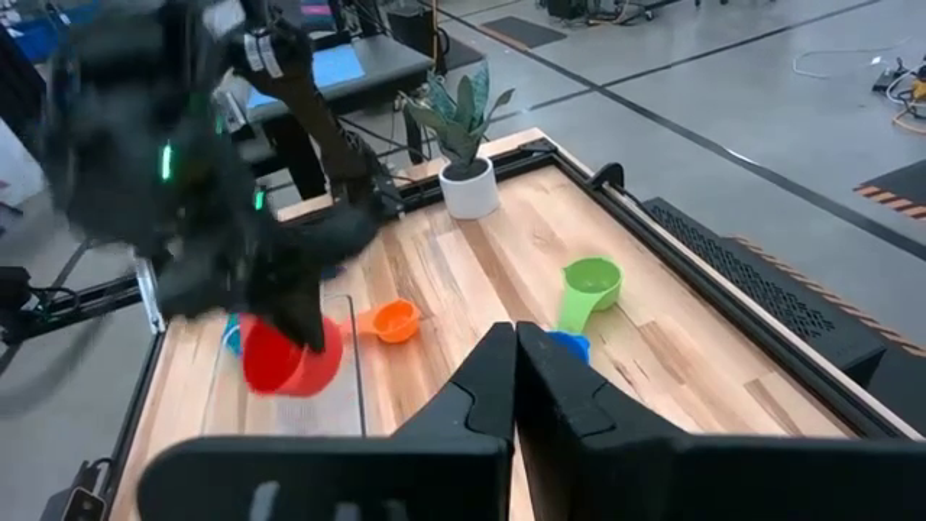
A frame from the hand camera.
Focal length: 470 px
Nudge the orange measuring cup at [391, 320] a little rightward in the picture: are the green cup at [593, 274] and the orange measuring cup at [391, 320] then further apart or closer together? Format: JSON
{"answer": "closer together"}

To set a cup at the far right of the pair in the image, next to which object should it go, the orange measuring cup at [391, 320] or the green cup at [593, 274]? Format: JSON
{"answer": "the green cup"}

